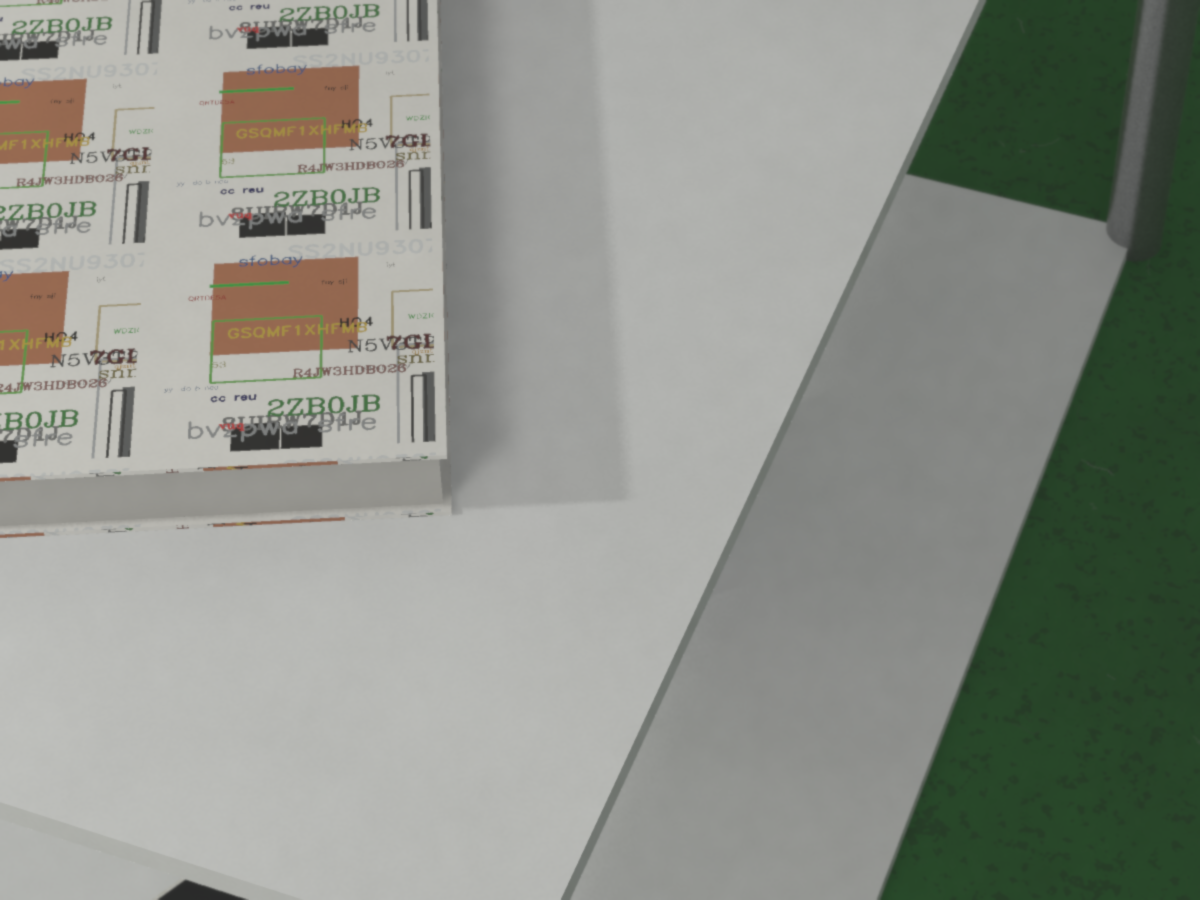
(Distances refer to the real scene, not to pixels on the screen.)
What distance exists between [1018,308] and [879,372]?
55 millimetres

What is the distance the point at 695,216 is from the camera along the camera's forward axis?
612mm

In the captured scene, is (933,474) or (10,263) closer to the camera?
(10,263)

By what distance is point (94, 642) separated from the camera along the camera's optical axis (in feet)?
1.784

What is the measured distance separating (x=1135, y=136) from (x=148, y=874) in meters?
0.394

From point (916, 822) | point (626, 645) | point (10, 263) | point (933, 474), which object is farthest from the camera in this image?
point (933, 474)

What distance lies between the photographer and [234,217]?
1.939 ft

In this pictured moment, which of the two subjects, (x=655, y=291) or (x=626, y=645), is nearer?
(x=626, y=645)

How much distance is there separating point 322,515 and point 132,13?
13.1 cm

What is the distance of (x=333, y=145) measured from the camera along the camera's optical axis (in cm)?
60.4

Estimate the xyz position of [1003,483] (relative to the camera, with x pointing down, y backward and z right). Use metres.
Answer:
(0.010, -0.968, 0.126)

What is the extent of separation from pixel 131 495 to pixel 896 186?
0.555 feet

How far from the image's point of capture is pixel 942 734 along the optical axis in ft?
2.983

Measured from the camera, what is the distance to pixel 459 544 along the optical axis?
557 millimetres

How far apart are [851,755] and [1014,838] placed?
2.07 inches

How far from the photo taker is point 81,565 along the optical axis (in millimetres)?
556

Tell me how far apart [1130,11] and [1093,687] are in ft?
1.020

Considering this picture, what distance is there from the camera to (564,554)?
55.5cm

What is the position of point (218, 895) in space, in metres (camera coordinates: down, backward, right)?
(0.124, -0.862, -0.106)

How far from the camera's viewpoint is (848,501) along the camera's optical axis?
0.965 metres

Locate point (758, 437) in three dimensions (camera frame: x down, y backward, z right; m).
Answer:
(-0.002, -0.573, 0.029)

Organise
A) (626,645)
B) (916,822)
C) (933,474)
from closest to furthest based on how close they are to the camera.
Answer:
(626,645) → (916,822) → (933,474)

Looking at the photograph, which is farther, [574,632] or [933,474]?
[933,474]
